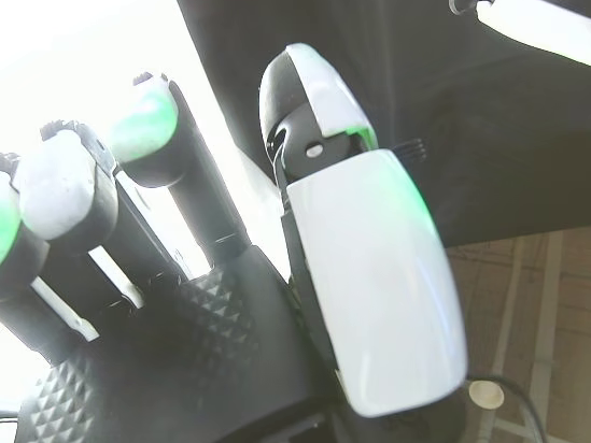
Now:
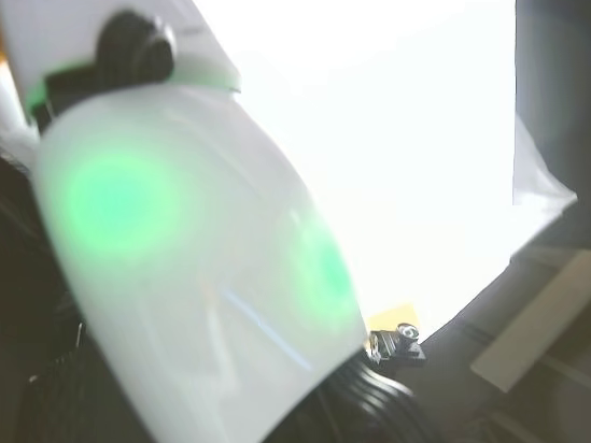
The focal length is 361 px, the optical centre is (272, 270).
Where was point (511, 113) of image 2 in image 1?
[238, 155]
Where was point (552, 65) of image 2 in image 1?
[257, 116]
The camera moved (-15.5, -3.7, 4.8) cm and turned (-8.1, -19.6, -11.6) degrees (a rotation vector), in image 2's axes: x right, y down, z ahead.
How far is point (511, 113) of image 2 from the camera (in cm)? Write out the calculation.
Match in image 1: (238, 155)
Lens distortion: too large to triangulate
Depth by eye ≈ 50.1 cm
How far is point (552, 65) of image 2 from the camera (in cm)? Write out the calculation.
Match in image 1: (257, 116)
Lens distortion: too large to triangulate
Depth by eye ≈ 47.3 cm
